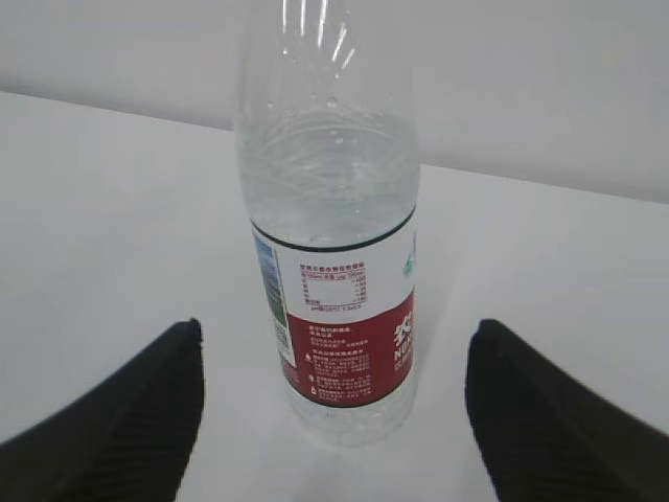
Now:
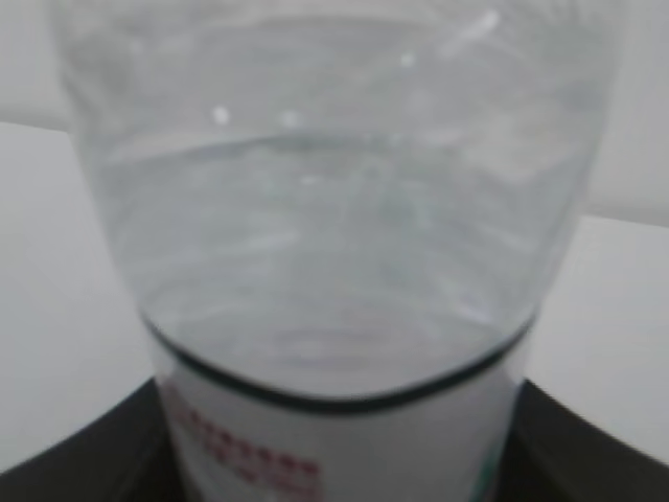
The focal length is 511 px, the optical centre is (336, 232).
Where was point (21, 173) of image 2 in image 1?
[155, 154]
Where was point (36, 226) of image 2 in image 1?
[179, 196]
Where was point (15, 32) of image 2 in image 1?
[146, 40]
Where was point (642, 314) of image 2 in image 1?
[642, 268]
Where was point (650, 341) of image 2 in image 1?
[645, 286]
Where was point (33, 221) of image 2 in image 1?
[176, 192]
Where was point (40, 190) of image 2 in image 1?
[174, 168]
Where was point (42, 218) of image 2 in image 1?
[182, 189]
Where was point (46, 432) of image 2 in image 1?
[224, 332]
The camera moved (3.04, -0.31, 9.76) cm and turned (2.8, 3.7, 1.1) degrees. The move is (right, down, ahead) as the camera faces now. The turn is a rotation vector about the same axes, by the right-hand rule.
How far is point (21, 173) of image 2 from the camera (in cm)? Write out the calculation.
In image 1: (155, 154)
Lens distortion: small
Corrected for the turn = (155, 154) rotated by (-2.8, -3.7, -1.1) degrees = (117, 182)
Parallax in x = 117 − 21 = 96 px
Pixels from centre = 117 − 336 = -219 px
Depth = (focal length × move right − pixels from centre × move ahead) / parallax = (511 × 3.04 − (-219) × 9.76) / 96 = (1553.44 − (-2137.44)) / 96 = 3690.88 / 96 = 38.4 cm
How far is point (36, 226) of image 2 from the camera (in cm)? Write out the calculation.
In image 1: (179, 196)
Lens distortion: small
Corrected for the turn = (179, 196) rotated by (-2.8, -3.7, -1.1) degrees = (142, 224)
Parallax in x = 142 − 36 = 106 px
Pixels from centre = 142 − 336 = -194 px
Depth = (focal length × move right − pixels from centre × move ahead) / parallax = (511 × 3.04 − (-194) × 9.76) / 106 = (1553.44 − (-1893.44)) / 106 = 3446.88 / 106 = 32.5 cm
